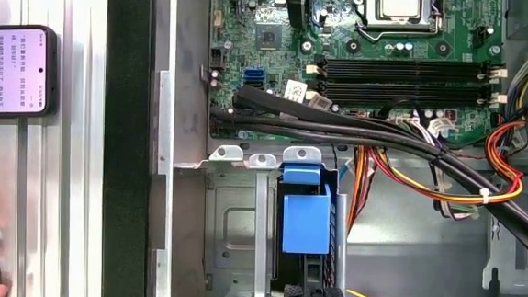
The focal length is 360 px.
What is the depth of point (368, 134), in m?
0.24
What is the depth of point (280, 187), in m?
0.17
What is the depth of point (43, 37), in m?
0.31
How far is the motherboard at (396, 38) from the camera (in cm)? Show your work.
True size ~ 24.6 cm
Edge pixels: (210, 38), (502, 38)
Size in pixels = 502 - 210 = 292 px
Distance from the camera = focal length * true size / size in pixels = 360 * 24.6 / 292 = 30.3 cm
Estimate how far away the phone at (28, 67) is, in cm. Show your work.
True size ~ 7.9 cm
Edge pixels: (28, 25), (28, 116)
Size in pixels = 116 - 25 = 91 px
Distance from the camera = focal length * true size / size in pixels = 360 * 7.9 / 91 = 31.3 cm
